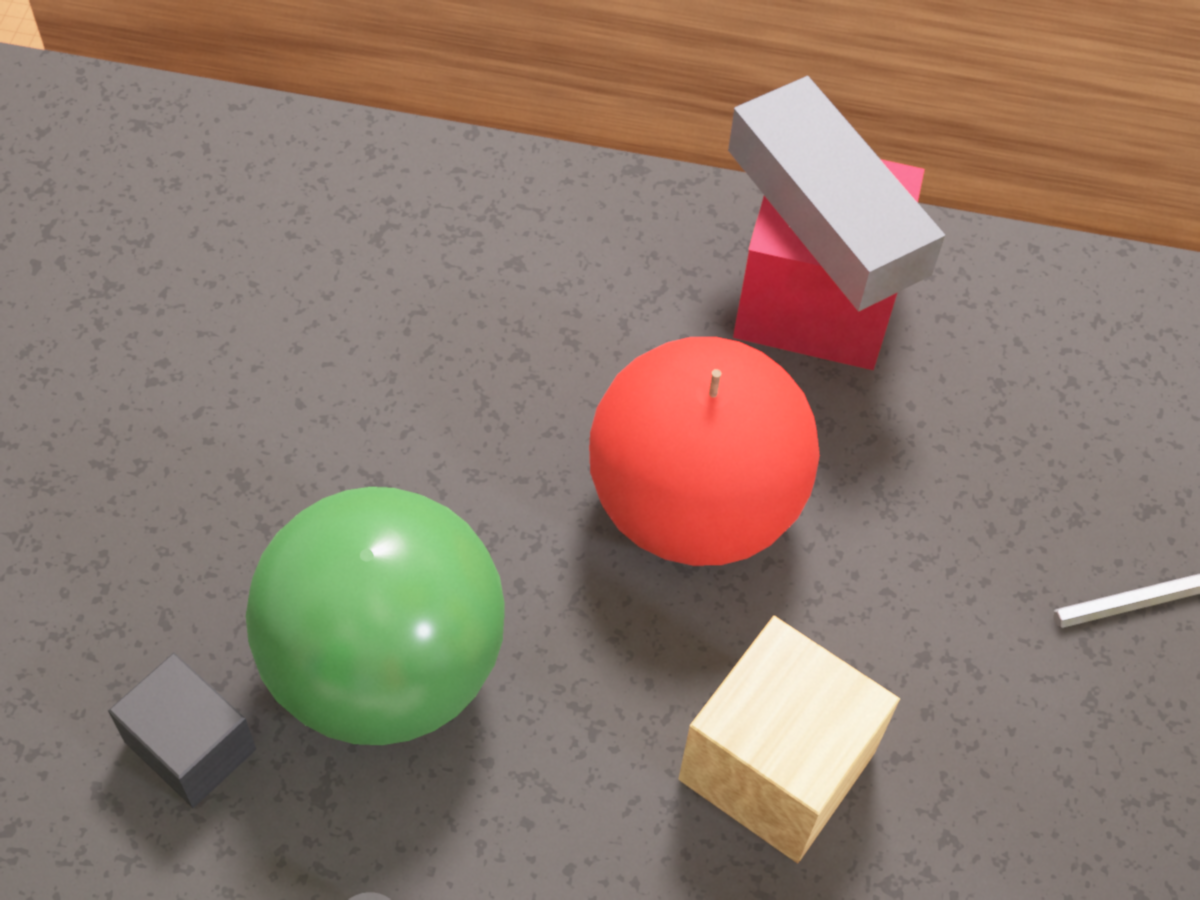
Can you measure the point at 750,324 to the ball at 375,616?
about 17.7cm

Estimate depth: the ball at 375,616.
about 43.2cm

How far does the camera sit from the block at 183,729?
about 45.9cm

What's the camera's distance to the cube at 785,738?
about 44.7cm

What depth does the camera see the point at 284,642 at?
about 43.8cm

So how far is the cube at 785,738 from the block at 183,729?
about 15.8cm

Would the point at 24,443 be more than 20cm from the camera in this shot? (Y/N)
Y

How far from the camera would you say the point at 750,324 is?
about 55.1cm

